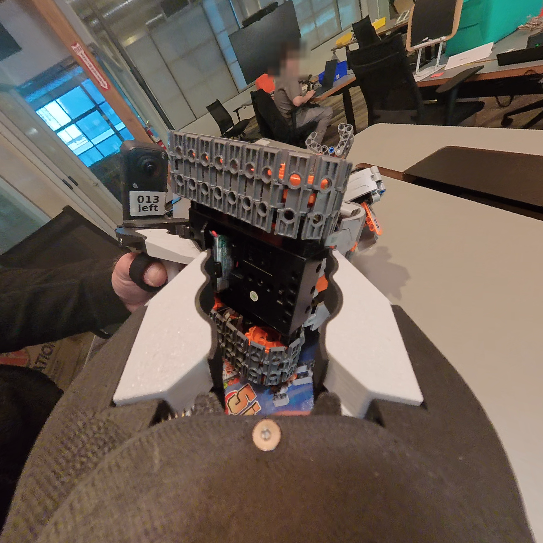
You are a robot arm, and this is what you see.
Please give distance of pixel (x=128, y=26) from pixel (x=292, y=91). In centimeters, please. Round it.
455 centimeters

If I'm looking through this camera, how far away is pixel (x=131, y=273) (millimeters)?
218 millimeters

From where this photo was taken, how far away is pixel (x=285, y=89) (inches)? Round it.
104 inches

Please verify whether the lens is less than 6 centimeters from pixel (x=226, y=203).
no

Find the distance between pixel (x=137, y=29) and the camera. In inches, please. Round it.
189 inches

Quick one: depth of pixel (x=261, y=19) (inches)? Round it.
196 inches

